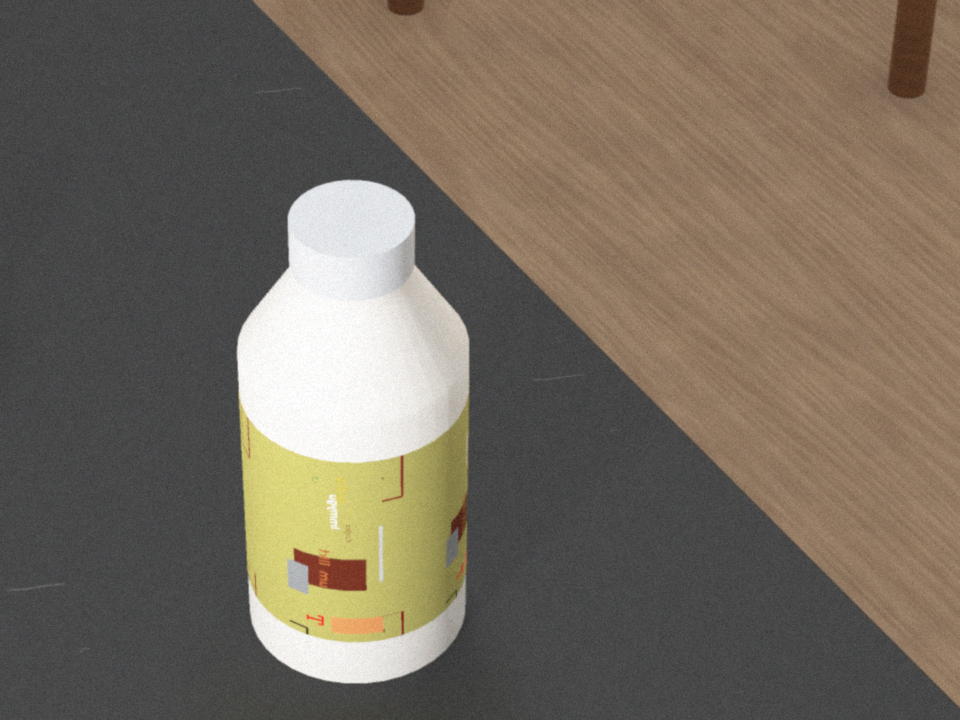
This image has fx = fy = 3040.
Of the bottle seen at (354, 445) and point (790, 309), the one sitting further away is point (790, 309).
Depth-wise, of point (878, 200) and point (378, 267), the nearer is point (378, 267).
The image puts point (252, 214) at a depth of 929 mm.
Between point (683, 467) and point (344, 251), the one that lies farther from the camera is point (683, 467).
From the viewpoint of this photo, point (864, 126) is 2181 mm away.
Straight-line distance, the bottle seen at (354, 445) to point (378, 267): 46 mm.
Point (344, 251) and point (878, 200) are 1442 mm apart.
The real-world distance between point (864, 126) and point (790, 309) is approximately 219 mm.
